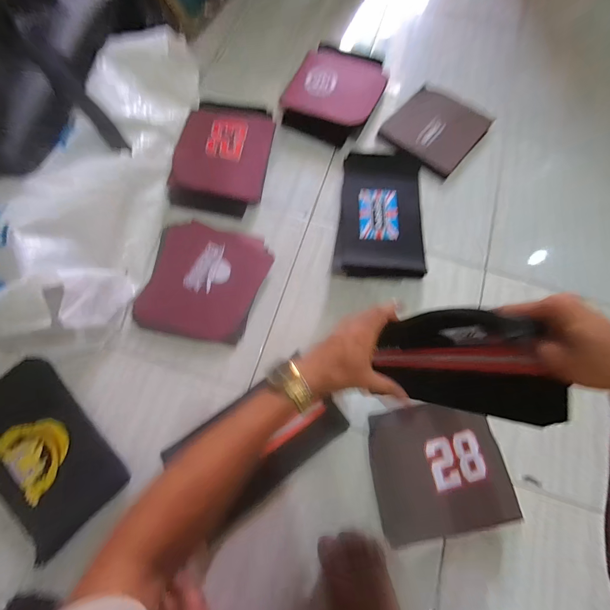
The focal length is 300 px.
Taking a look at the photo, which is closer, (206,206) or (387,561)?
(387,561)

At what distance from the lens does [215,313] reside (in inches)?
24.16

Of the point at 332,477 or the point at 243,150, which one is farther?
the point at 243,150

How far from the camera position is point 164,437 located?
548mm

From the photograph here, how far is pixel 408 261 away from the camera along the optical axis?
2.137 ft

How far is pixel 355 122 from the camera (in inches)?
29.35

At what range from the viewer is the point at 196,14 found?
845 millimetres

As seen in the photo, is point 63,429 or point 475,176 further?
point 475,176

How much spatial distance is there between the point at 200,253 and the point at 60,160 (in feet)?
0.927

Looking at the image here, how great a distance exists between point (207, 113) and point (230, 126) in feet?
0.251

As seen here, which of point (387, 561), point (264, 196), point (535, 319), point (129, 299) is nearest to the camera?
point (535, 319)

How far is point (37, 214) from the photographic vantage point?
0.510m

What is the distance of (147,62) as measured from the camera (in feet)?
2.167

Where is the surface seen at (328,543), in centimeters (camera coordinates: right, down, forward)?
(3.8, 39.5, 50.3)

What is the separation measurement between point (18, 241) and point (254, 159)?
1.552ft

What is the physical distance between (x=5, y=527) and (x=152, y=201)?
2.075ft

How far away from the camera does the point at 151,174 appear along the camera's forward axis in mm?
647

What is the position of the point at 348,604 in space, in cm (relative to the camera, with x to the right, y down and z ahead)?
(6.7, 46.1, 46.6)

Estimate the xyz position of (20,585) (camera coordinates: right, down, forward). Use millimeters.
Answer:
(-461, 454, 490)

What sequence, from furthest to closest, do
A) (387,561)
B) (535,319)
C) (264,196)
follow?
(264,196)
(387,561)
(535,319)

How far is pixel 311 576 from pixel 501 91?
1.210 m

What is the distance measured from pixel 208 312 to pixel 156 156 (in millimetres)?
360

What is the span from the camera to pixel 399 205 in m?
0.684
